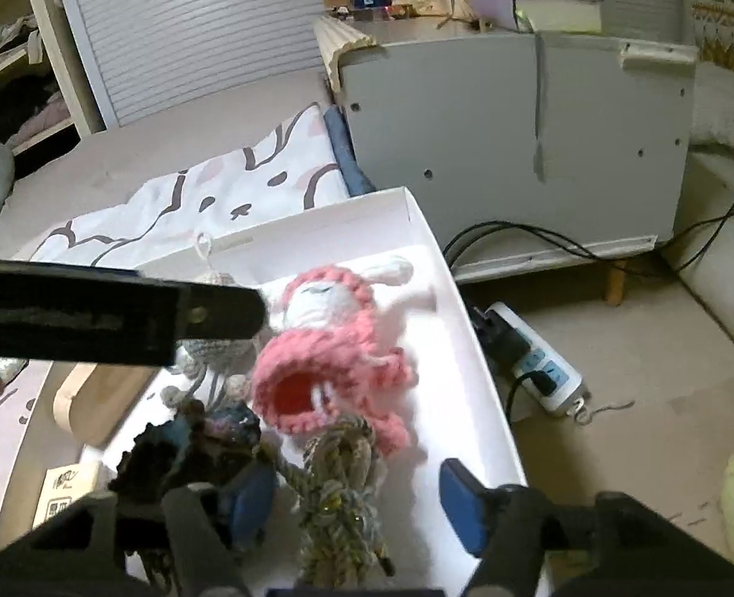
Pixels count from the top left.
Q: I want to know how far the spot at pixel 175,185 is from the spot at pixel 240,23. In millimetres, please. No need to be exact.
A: 687
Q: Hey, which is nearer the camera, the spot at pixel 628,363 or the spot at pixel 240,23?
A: spot at pixel 628,363
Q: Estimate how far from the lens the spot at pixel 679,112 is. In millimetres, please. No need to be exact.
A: 398
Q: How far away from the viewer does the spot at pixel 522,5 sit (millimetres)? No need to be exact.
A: 345
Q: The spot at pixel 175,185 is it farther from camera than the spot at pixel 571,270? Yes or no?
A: No
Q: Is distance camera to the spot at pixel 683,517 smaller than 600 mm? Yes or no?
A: Yes
